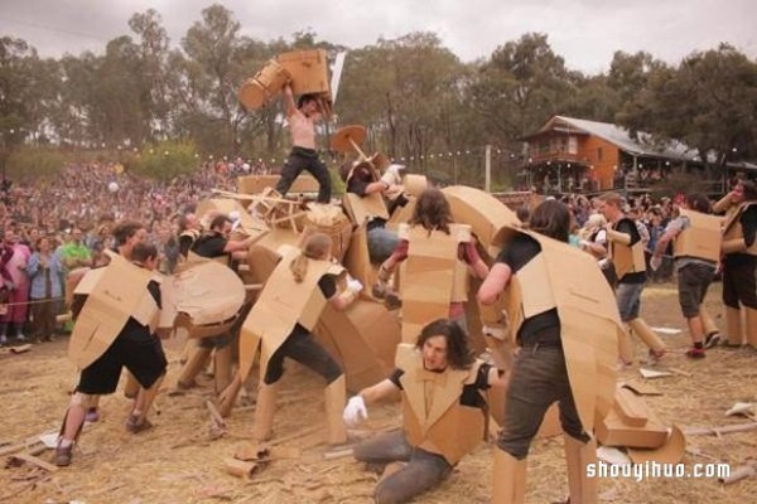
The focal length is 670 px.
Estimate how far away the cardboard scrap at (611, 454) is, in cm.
479.3
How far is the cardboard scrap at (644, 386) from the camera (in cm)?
635.9
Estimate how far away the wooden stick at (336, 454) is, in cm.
500.0
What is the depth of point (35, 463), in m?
5.217
